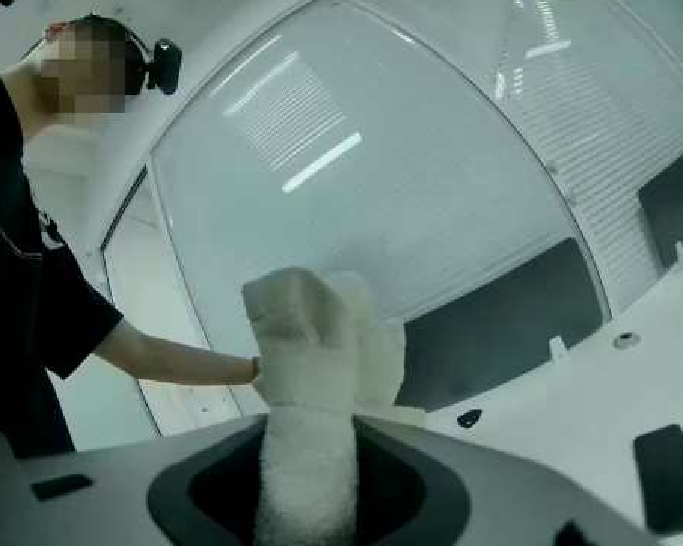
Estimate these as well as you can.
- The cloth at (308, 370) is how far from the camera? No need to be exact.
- About 0.09 metres.
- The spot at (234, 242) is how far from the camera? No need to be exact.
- About 0.75 metres.
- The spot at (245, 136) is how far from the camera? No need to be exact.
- About 0.74 metres.
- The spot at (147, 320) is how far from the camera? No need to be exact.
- About 1.25 metres.
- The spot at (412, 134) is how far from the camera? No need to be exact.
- About 0.60 metres.
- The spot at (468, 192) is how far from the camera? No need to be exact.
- About 0.56 metres.
